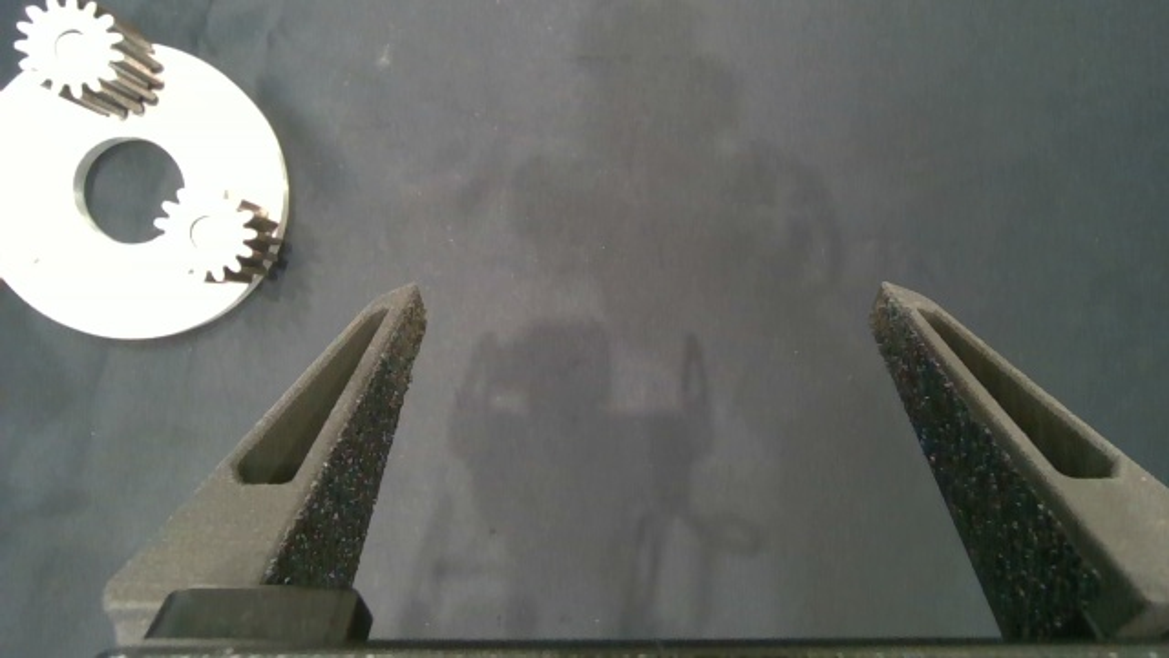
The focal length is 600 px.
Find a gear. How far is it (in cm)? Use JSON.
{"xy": [216, 229], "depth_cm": 25.4}
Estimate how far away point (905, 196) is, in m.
0.308
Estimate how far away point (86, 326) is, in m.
0.276
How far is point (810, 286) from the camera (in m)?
0.305
